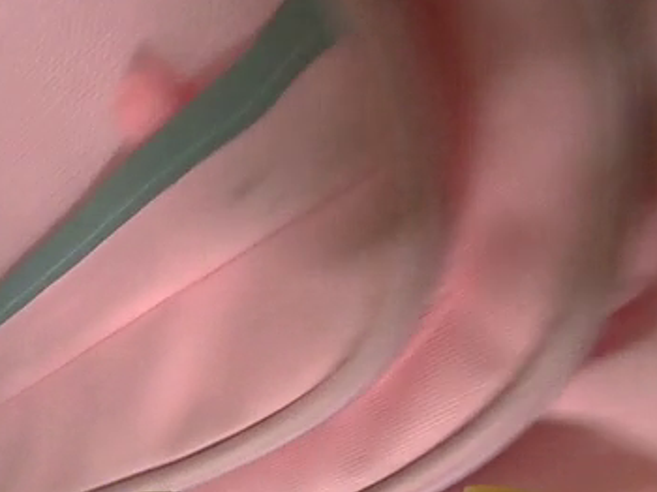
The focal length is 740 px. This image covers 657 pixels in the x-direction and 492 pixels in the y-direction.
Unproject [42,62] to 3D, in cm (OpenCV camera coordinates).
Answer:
(-6.6, -4.2, 16.6)

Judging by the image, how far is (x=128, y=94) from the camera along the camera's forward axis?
15.9 centimetres

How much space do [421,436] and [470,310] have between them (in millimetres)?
30

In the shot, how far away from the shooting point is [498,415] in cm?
15.3

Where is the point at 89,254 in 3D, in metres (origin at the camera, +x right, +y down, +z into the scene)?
(-0.059, 0.002, 0.180)

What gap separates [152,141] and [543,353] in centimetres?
9.4

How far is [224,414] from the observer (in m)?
0.172

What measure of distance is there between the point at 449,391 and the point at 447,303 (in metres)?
0.019

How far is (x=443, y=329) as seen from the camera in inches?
6.06

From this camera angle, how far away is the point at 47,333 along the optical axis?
0.195 m

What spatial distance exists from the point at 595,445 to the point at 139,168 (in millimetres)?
118

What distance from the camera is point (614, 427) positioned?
16.0 cm

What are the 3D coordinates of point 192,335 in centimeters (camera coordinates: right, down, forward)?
(-3.2, 2.1, 17.3)

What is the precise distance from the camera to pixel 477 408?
0.153 meters

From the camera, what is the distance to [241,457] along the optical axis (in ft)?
0.571

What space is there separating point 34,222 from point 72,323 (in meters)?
0.028

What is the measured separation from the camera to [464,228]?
148 millimetres
